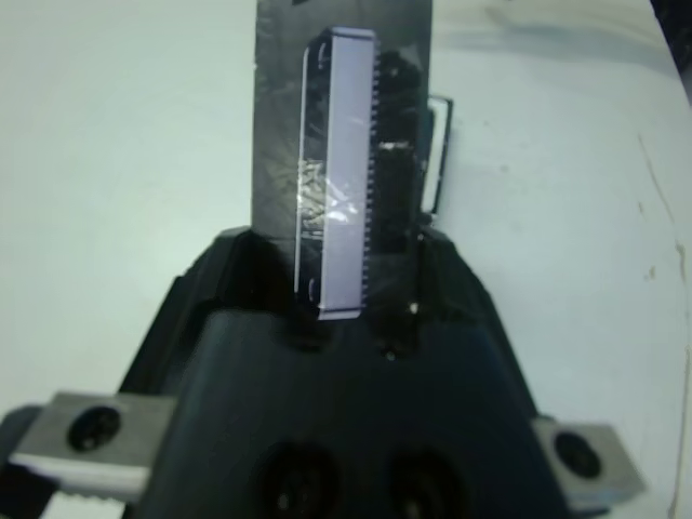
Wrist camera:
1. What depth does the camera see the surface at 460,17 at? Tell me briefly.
The camera is 329 millimeters from the surface at 460,17.
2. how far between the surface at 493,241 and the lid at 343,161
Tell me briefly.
They're about 157 millimeters apart.
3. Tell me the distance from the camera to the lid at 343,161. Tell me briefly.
Roughly 93 millimeters.
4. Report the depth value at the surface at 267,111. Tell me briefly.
Approximately 95 millimeters.
